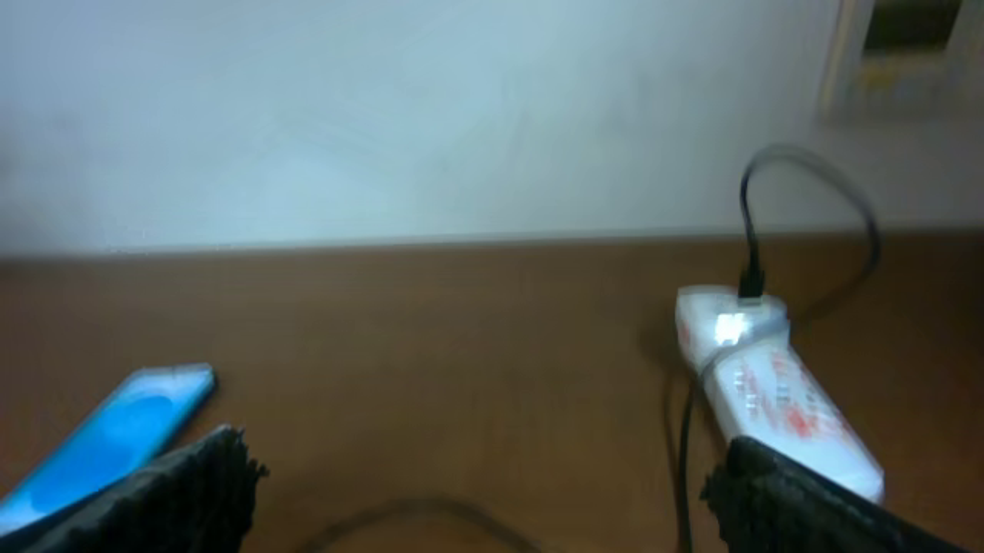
**Question:** side-to-side offset of the white adapter seen at (774,407) from fingertips
[cm] Round it.
**Answer:** Right: 18 cm

**Question:** Does the phone seen at (125,432) lie left or right of the jaws?
**Answer:** Left

**Question:** How much more must the gripper move forward for its fingers to be level with the phone seen at (125,432), in cm? Round it.
**Answer:** 20 cm

